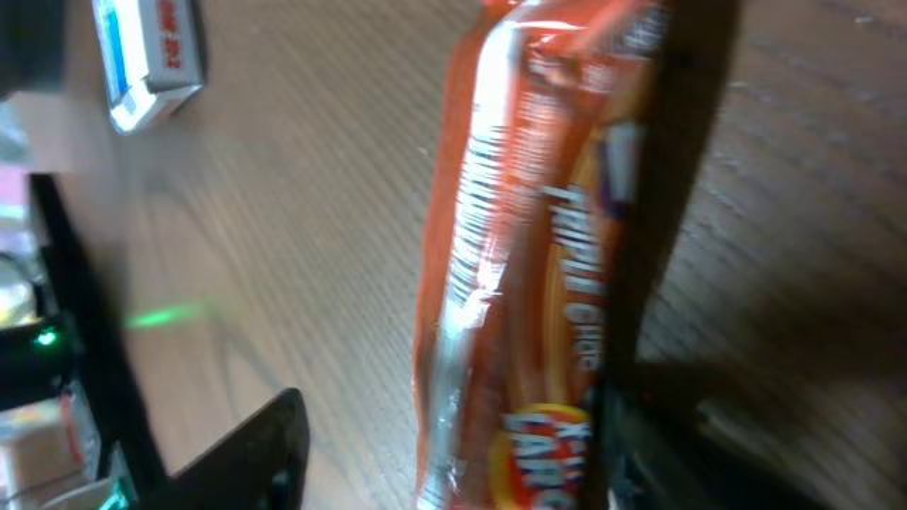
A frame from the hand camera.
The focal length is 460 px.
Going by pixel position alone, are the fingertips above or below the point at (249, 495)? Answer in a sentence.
The fingertips appear above the point at (249, 495) in the frame.

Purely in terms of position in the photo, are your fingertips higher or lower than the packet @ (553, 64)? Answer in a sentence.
In the photo, the fingertips appear lower than the packet @ (553, 64).

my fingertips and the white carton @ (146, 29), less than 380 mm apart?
Yes

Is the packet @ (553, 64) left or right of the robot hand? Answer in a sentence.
To bring the tool in line with the packet @ (553, 64), nudge it right.

